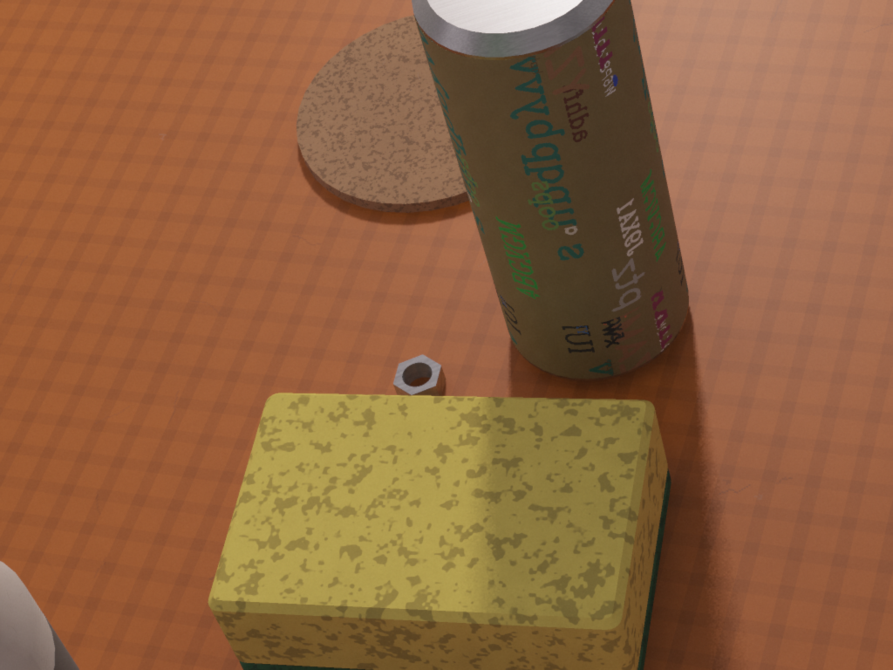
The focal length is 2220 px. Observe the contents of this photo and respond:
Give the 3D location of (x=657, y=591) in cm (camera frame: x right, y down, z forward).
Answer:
(5.5, 6.7, 58.1)

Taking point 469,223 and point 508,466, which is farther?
point 469,223

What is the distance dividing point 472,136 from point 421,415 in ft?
0.256

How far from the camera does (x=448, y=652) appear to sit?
56.0cm

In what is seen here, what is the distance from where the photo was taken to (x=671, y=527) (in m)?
0.593

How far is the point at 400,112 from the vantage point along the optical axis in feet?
2.332

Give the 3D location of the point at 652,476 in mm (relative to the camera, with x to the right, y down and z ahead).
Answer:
(53, 37, 575)

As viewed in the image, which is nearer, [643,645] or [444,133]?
[643,645]

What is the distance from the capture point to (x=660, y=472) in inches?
23.04

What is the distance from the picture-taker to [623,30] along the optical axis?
0.545 m

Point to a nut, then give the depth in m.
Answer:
[417,372], 0.642 m

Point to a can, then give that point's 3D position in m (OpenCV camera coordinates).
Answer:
(562, 176), at (0.029, -0.040, 0.562)

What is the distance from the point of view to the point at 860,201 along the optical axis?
2.137ft

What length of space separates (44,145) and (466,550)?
26.0 cm

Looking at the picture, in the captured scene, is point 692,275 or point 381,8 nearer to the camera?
point 692,275

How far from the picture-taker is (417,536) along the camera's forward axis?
564 mm

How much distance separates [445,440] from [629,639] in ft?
0.244

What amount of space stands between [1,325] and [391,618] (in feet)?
0.665

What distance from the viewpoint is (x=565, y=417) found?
22.78 inches
